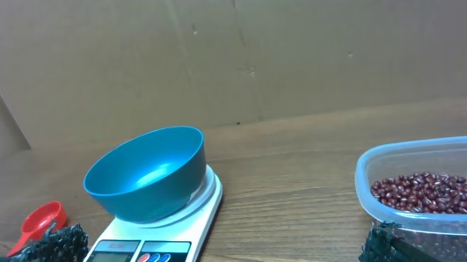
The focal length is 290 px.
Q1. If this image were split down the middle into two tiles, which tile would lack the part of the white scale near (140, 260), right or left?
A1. right

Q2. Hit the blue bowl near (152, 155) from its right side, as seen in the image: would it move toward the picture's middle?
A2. no

